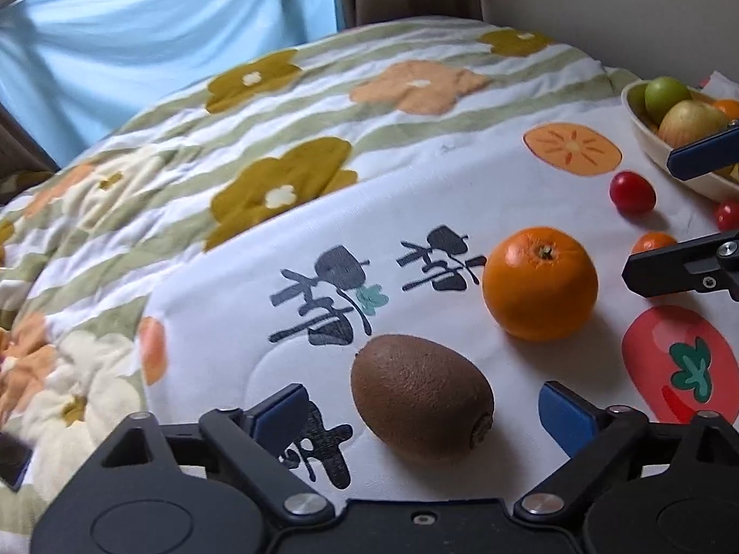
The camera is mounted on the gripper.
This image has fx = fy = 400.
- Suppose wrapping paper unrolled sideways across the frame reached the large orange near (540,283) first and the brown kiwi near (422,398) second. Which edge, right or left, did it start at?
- Right.
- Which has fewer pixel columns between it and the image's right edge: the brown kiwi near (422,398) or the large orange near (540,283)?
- The large orange.
